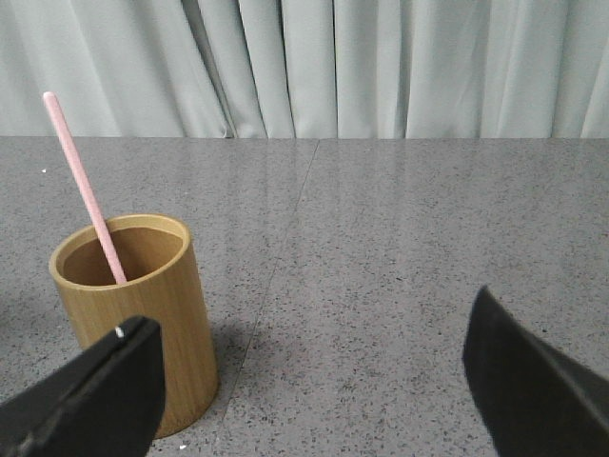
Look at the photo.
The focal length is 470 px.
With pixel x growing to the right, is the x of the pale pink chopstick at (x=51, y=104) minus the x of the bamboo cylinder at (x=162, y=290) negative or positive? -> Negative
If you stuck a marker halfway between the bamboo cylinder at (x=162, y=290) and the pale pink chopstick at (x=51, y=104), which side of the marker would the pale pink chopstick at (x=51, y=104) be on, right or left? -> Left
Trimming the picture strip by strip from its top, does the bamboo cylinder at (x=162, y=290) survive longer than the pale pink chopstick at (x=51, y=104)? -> Yes
